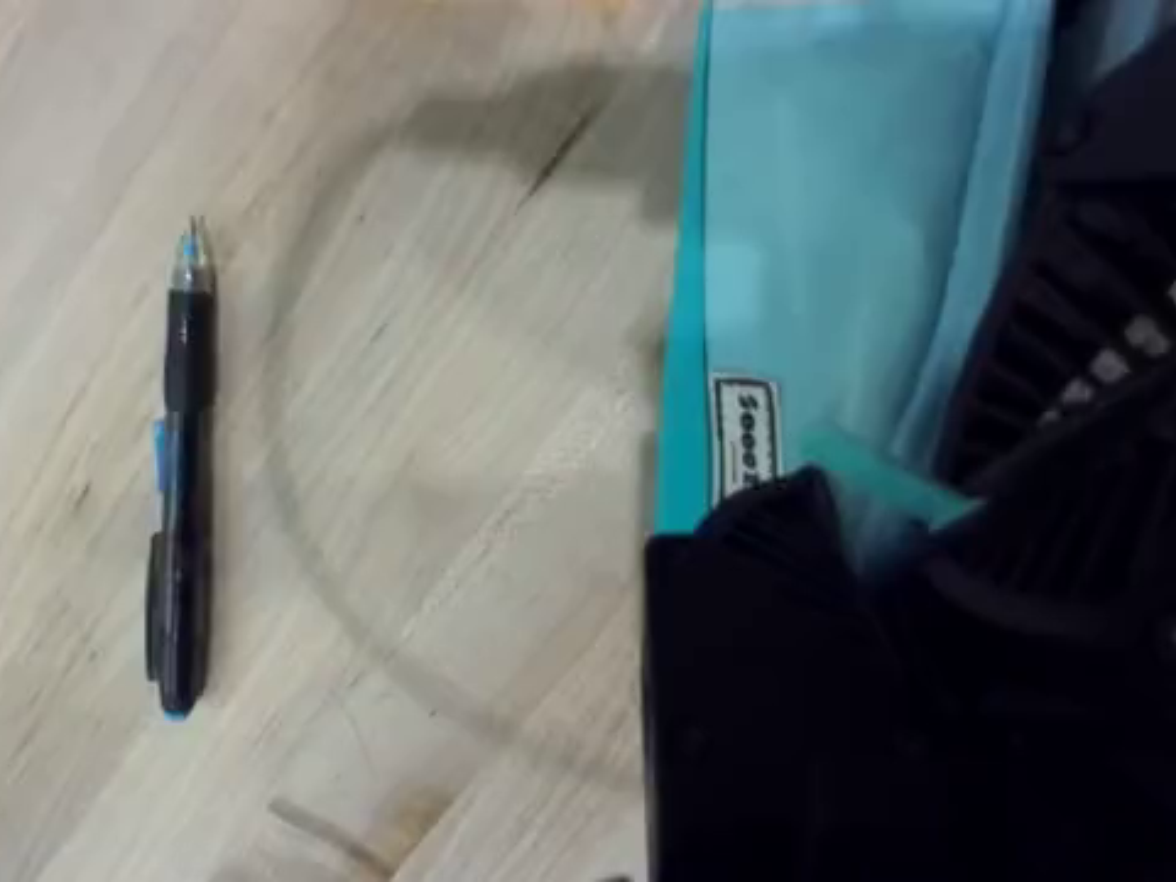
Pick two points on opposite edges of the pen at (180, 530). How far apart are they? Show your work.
Real size ≈ 14.6 cm
Edges: (172, 716), (196, 219)
Size in the image = √((196 − 172)² + (716 − 219)²) = 498 px
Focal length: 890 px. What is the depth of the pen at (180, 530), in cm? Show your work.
Depth = focal length × real size / size in the image = 890 × 14.6 / 498 = 26.1 cm
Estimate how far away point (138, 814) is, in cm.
28.6
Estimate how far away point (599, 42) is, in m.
0.240
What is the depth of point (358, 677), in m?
0.274
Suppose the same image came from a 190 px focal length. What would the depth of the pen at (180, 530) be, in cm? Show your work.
Depth = focal length × real size / size in the image = 190 × 14.6 / 498 = 5.6 cm
